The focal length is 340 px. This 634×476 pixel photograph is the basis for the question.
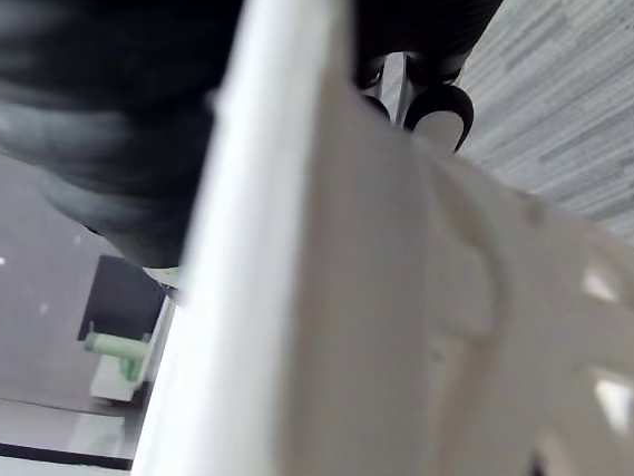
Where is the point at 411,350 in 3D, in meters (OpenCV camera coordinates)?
(0.026, 0.031, 0.094)

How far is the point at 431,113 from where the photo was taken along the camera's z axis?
0.311ft

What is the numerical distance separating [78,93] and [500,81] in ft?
3.649

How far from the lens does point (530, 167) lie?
31.15 inches

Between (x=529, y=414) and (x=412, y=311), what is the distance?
5.1 cm

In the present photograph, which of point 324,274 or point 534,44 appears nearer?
point 324,274

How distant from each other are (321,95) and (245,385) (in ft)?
0.170

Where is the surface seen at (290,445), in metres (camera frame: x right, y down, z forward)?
(-0.005, 0.038, 0.060)

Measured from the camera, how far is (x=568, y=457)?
10.4 centimetres

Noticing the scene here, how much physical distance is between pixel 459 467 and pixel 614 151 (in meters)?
0.790

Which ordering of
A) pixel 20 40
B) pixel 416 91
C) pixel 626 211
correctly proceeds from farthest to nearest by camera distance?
pixel 626 211
pixel 416 91
pixel 20 40

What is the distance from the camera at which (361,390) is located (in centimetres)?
7.7

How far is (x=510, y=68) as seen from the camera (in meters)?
0.914

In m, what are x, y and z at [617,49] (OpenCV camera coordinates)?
(0.615, -0.385, 0.685)

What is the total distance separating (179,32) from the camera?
38mm

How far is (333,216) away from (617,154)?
823mm

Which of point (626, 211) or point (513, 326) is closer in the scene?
point (513, 326)

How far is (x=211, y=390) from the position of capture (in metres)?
0.060

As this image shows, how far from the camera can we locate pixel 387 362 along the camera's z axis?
8.5 centimetres

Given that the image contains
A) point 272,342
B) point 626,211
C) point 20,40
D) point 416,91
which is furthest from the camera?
point 626,211

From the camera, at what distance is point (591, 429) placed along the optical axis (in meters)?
0.110

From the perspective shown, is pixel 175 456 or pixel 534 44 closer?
pixel 175 456

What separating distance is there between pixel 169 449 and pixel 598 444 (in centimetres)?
12.9
